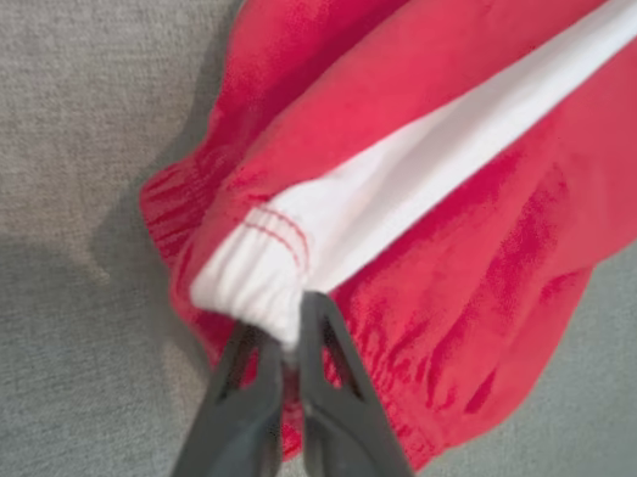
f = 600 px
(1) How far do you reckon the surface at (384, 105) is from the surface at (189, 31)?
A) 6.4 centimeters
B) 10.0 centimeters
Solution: A) 6.4 centimeters
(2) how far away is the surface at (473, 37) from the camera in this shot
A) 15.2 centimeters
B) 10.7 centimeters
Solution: A) 15.2 centimeters
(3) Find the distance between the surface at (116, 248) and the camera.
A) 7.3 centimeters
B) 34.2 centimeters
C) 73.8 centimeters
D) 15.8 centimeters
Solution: D) 15.8 centimeters
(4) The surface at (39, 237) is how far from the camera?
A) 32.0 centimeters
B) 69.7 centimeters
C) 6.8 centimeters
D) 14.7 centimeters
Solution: D) 14.7 centimeters
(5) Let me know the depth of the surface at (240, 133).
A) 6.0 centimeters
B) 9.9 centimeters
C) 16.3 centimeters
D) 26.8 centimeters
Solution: C) 16.3 centimeters
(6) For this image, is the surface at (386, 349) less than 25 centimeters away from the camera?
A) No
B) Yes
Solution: B) Yes
